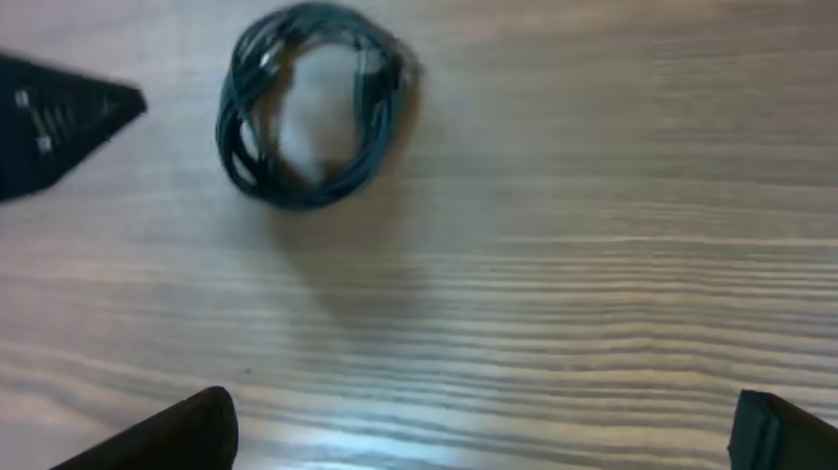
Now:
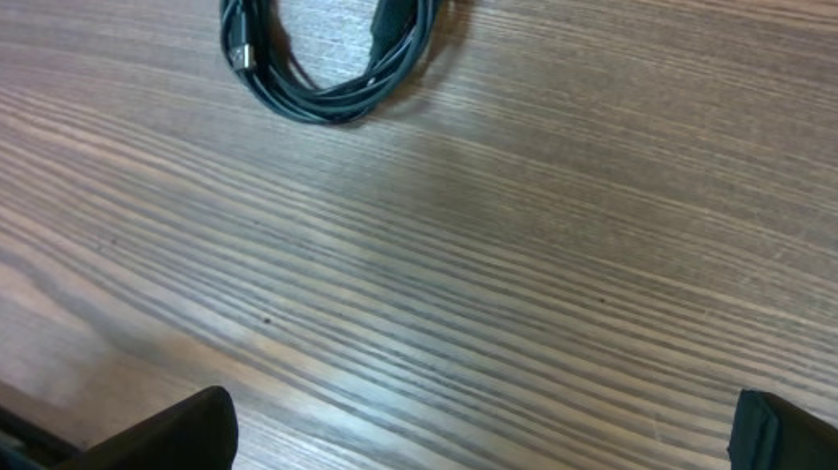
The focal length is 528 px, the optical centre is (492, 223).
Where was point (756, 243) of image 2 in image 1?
[591, 193]
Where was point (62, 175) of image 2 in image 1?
[68, 303]
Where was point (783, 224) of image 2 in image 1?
[605, 173]
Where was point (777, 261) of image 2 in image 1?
[609, 202]
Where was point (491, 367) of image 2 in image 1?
[429, 352]
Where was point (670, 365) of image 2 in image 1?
[559, 307]
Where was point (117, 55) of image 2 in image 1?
[99, 194]
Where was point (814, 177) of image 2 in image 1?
[615, 132]
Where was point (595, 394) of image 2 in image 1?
[512, 349]
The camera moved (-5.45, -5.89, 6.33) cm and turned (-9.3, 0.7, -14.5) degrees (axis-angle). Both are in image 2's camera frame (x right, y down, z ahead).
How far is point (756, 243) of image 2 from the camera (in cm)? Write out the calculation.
Match in image 1: (591, 193)
Lens distortion: small
Corrected for the turn = (591, 193) rotated by (9.3, -0.7, 14.5) degrees = (602, 132)
Parallax in x = 602 - 756 = -154 px
Pixels from centre = 602 - 492 = 110 px
Depth = (focal length * move right - pixels from centre * move ahead) / parallax = (528 * (-5.45) - 110 * 6.33) / (-154) = (-2877.6 - 696.3) / (-154) = -3573.9 / (-154) = 23.2 cm
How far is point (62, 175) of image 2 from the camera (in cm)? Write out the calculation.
Match in image 1: (68, 303)
Lens distortion: small
Corrected for the turn = (68, 303) rotated by (9.3, -0.7, 14.5) degrees = (59, 107)
Parallax in y = 107 - 175 = -68 px
Pixels from centre = 107 - 223 = -116 px
Depth = (focal length * move down - pixels from centre * move ahead) / parallax = (528 * (-5.89) - (-116) * 6.33) / (-68) = (-3109.92 - (-734.28)) / (-68) = -2375.64 / (-68) = 34.9 cm
